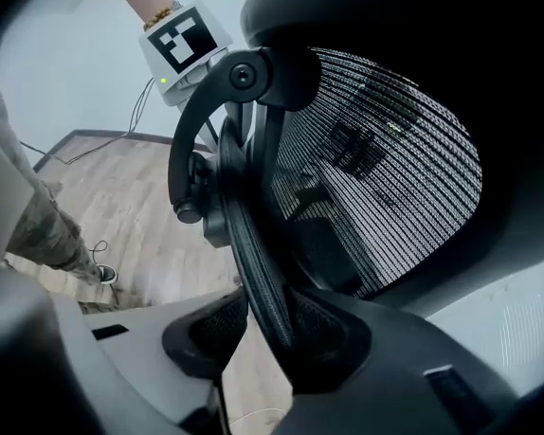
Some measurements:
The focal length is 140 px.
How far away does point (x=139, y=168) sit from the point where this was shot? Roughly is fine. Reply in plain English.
About 100 cm from the camera.
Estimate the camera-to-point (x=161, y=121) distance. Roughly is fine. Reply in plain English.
I'd estimate 111 cm.
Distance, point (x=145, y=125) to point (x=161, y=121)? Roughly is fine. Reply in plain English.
20 cm or so.
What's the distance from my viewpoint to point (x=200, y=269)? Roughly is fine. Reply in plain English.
Looks like 83 cm.
